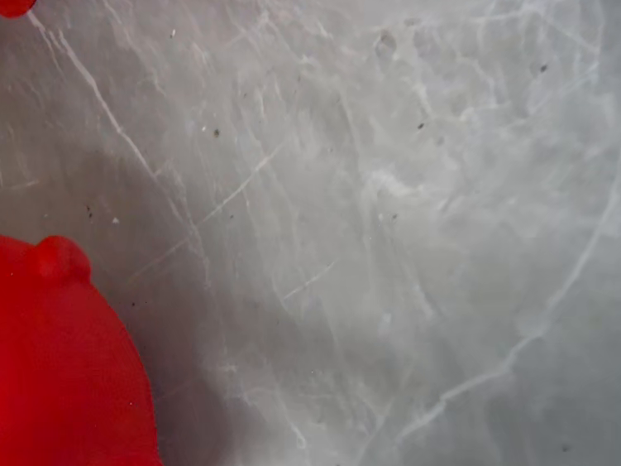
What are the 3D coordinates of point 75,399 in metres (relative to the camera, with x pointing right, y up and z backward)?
(-0.058, -0.038, -0.127)

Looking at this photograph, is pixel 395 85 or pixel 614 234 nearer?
pixel 614 234

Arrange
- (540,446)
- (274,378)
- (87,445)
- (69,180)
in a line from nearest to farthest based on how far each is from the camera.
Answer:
(87,445) < (540,446) < (274,378) < (69,180)

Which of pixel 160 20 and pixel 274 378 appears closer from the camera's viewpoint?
pixel 274 378

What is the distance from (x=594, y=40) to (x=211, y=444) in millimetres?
157

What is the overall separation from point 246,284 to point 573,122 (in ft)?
0.342

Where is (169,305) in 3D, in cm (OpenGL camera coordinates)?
(-5.1, -2.4, -19.4)

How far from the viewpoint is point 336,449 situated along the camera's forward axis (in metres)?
0.163

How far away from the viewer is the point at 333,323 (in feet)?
0.568

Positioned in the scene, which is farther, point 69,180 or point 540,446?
point 69,180

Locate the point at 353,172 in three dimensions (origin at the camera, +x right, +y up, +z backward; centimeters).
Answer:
(1.3, 1.7, -18.3)

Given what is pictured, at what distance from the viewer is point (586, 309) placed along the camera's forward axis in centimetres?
15.2

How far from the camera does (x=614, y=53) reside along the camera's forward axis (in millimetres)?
167

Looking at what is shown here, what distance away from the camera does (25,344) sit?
0.124 meters

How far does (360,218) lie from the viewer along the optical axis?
179mm

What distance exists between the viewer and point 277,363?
6.91 inches

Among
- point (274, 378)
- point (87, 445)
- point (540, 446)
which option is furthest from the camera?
point (274, 378)

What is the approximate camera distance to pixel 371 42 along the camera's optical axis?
0.631ft

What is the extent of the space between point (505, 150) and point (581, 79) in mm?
25

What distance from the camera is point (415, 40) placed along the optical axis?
187 millimetres

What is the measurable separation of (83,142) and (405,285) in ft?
0.464

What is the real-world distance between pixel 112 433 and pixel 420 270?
0.318ft
